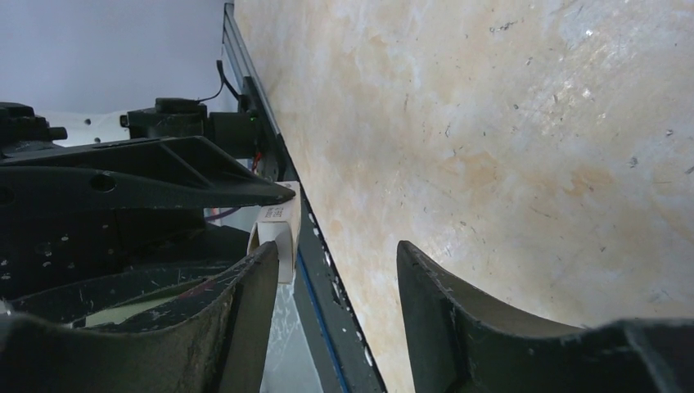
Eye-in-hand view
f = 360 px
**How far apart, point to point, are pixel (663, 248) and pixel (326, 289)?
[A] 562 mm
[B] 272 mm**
B

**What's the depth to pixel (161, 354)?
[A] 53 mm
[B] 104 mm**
A

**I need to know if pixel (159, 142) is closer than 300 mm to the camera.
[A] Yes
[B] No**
A

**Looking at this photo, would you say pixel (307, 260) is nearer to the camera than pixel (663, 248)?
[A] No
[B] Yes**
A

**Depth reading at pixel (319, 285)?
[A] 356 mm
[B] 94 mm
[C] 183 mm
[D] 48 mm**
A

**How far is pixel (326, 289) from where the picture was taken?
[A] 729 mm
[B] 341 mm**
B

